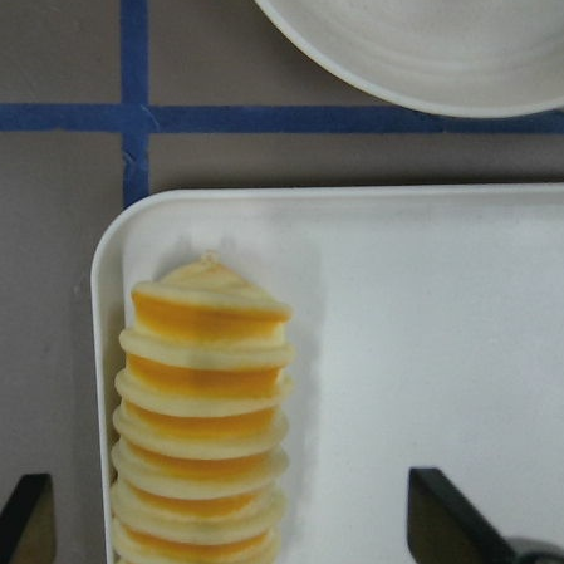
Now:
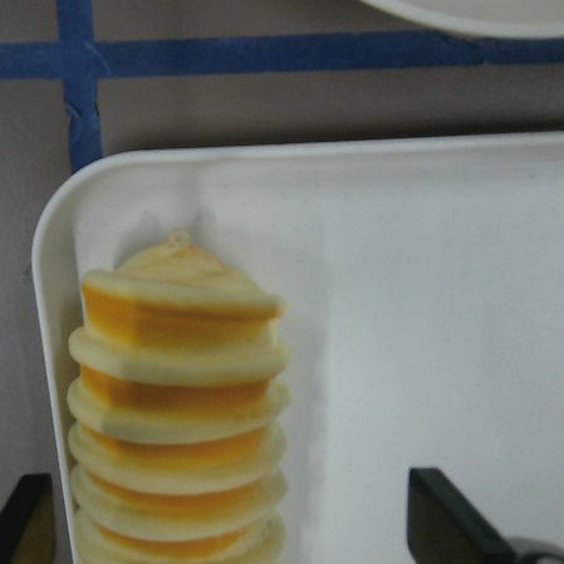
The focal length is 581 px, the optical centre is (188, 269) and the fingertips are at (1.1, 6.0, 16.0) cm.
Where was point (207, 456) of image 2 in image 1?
[230, 427]
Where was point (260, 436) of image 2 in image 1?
[271, 415]
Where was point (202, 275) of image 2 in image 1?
[229, 286]
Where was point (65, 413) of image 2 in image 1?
[111, 398]
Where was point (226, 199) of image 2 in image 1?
[245, 229]
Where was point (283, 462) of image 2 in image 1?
[286, 441]
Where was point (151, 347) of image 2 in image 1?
[190, 340]
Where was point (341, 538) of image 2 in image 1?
[329, 513]
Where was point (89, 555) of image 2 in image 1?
[127, 517]
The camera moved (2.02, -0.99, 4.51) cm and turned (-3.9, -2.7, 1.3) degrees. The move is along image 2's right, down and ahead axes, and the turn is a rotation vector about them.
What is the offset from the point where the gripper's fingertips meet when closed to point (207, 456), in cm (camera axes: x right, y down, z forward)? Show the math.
Match in image 1: (230, 427)
Lens distortion: small
Corrected for the turn = (230, 427) rotated by (3.9, 2.7, -1.3) degrees = (260, 385)
Parallax in y = 385 - 456 = -71 px
Pixels from centre = 385 - 269 = 116 px
Depth = (focal length * move down - pixels from centre * move ahead) / parallax = (581 * (-0.99) - 116 * 4.51) / (-71) = (-575.19 - 523.16) / (-71) = -1098.35 / (-71) = 15.5 cm
Right of the camera = (x - centre x) * depth / focal length = (207 - 188) * 15.5 / 581 = 0.5 cm
Down from the camera = (y - centre y) * depth / focal length = (456 - 269) * 15.5 / 581 = 5.0 cm
From the fingertips = (right, down, depth) - fingertips = (0.5, 5.0, 15.5) - (1.1, 6.0, 16.0) = (-0.6, -1.0, -0.5) cm
Is that point where the fingertips would close? maybe
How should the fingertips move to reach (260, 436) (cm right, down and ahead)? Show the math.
Match in image 1: (271, 415)
Lens distortion: small
Corrected for the turn = (271, 415) rotated by (3.9, 2.7, -1.3) degrees = (301, 372)
Parallax in y = 372 - 436 = -64 px
Pixels from centre = 372 - 269 = 103 px
Depth = (focal length * move down - pixels from centre * move ahead) / parallax = (581 * (-0.99) - 103 * 4.51) / (-64) = (-575.19 - 464.53) / (-64) = -1039.72 / (-64) = 16.2 cm
Right of the camera = (x - centre x) * depth / focal length = (260 - 188) * 16.2 / 581 = 2.0 cm
Down from the camera = (y - centre y) * depth / focal length = (436 - 269) * 16.2 / 581 = 4.7 cm
From the fingertips = (right, down, depth) - fingertips = (2.0, 4.7, 16.2) - (1.1, 6.0, 16.0) = (0.9, -1.3, 0.2) cm
Is that point where the fingertips would close? maybe
